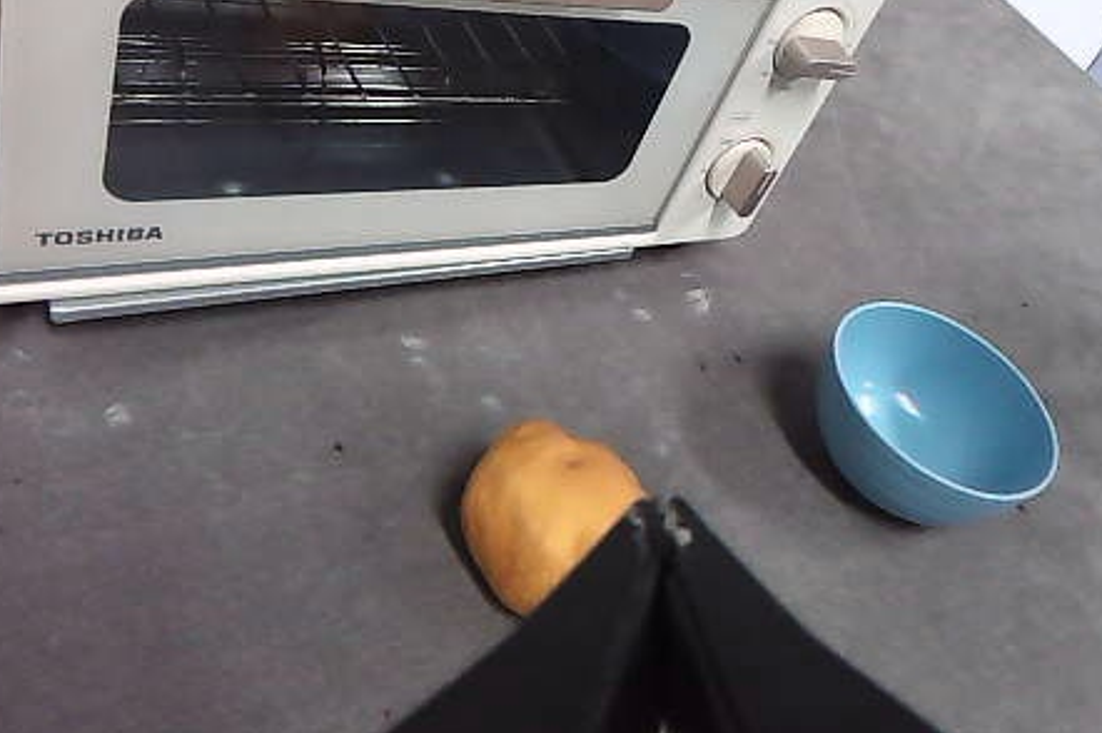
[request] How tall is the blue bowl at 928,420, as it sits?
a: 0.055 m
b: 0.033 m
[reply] a
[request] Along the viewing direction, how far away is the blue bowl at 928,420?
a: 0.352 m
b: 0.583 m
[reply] b
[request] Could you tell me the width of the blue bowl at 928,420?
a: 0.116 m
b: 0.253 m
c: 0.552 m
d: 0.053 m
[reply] a
